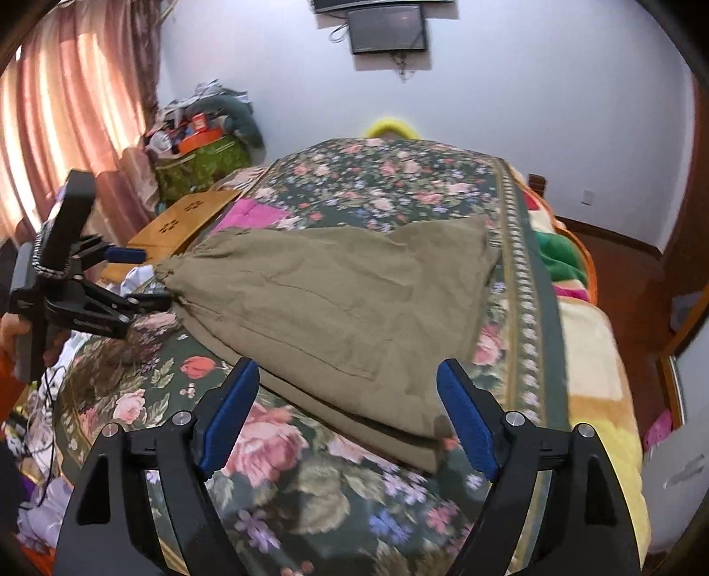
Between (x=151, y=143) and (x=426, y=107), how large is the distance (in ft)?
5.994

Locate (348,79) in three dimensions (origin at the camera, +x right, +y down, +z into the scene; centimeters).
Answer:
(0.7, -120.4, 119.1)

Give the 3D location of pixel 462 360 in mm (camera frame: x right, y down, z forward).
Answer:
(103, 58, 223)

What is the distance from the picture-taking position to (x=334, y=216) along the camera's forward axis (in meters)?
0.435

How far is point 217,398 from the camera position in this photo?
0.083 meters

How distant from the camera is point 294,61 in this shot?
1.164m

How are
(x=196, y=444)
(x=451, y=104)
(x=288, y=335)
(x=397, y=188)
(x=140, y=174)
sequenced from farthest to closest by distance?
(x=140, y=174) > (x=451, y=104) > (x=397, y=188) > (x=288, y=335) > (x=196, y=444)

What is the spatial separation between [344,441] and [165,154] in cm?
195.8

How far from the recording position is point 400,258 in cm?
35.5

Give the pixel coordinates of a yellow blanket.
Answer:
(594, 368)

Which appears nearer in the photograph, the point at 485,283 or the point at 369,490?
the point at 369,490

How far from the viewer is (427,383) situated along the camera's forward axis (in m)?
0.202

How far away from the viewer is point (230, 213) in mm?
632

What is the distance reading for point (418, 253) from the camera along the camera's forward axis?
0.358 metres

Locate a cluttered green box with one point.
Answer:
(200, 164)

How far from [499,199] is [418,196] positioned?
175 millimetres

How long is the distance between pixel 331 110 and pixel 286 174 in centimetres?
94.8

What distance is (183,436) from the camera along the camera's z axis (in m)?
0.063

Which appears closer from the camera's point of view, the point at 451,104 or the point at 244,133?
the point at 451,104
